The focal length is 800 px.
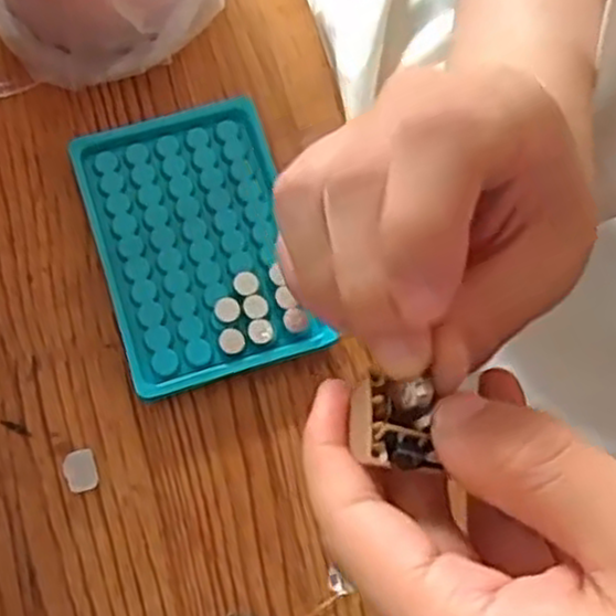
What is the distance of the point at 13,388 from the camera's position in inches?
13.83

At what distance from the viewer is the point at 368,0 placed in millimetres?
421

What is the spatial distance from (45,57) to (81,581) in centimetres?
24.8

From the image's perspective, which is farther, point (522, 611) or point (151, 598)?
point (151, 598)

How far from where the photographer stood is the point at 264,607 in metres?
0.344

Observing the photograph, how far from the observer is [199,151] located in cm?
38.7

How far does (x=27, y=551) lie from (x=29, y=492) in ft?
0.078

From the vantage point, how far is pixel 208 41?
411 mm

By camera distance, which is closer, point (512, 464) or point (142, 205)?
point (512, 464)

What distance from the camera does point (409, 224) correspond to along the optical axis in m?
0.153

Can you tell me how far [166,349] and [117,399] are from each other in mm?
32

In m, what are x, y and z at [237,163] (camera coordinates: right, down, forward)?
(-0.036, -0.072, 0.388)

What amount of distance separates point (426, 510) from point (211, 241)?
22.1 cm

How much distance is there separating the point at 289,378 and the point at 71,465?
0.105 m

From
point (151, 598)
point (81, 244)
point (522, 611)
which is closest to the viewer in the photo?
point (522, 611)

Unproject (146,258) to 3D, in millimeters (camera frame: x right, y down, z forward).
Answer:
(-77, -23, 368)

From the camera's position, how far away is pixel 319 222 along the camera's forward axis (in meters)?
0.176

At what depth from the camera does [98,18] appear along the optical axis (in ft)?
1.189

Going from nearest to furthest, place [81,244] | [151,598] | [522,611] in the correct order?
[522,611]
[151,598]
[81,244]

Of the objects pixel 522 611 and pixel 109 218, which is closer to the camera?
pixel 522 611

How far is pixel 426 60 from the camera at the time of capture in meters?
0.394

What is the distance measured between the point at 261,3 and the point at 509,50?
0.196 m

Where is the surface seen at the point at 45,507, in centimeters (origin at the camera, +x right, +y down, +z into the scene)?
(-11.4, 8.6, 33.9)
